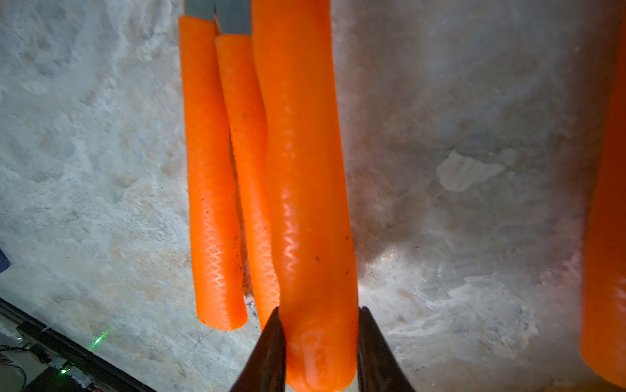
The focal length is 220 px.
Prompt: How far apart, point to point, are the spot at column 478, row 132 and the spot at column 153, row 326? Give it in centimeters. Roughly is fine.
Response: About 29 centimeters.

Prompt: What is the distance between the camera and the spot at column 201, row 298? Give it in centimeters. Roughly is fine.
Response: 12 centimeters from the camera.

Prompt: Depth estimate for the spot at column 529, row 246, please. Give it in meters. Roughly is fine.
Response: It's 0.08 meters away.

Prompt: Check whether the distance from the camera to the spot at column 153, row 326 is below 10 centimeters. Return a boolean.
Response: false

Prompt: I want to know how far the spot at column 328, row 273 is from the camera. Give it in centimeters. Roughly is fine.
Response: The spot at column 328, row 273 sits about 7 centimeters away.

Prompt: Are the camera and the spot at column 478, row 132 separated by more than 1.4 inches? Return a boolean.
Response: true

